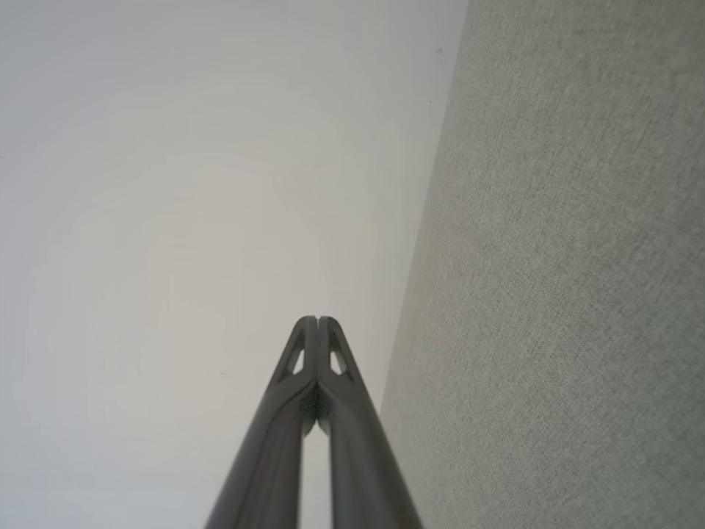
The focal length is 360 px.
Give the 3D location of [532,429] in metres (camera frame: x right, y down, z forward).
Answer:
(0.098, 0.090, 0.208)

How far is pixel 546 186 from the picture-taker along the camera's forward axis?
0.199 metres

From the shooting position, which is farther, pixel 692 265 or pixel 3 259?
pixel 3 259

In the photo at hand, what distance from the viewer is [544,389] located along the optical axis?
7.82 inches

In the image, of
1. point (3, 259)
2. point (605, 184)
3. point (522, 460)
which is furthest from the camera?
point (3, 259)

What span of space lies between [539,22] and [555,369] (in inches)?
7.34

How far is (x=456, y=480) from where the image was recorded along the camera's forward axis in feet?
0.983

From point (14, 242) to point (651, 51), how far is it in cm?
66.3

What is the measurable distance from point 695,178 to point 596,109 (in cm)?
5.6

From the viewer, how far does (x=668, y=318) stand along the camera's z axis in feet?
0.449

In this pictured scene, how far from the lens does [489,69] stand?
0.858 feet

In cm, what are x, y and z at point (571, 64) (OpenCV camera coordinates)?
(10.5, -9.6, 18.1)

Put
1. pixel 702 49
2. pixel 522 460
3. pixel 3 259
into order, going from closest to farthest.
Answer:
pixel 702 49
pixel 522 460
pixel 3 259

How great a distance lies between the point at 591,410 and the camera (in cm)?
17.0

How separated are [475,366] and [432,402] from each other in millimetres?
104

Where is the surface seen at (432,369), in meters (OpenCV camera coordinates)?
(0.075, 0.100, 0.357)

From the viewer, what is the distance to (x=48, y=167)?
42.9cm

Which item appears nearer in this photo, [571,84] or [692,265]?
[692,265]

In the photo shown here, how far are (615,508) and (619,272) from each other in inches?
3.88

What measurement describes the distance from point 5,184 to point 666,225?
64.2cm

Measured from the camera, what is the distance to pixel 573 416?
18.0 cm

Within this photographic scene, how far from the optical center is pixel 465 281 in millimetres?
289

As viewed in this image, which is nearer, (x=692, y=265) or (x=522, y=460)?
(x=692, y=265)
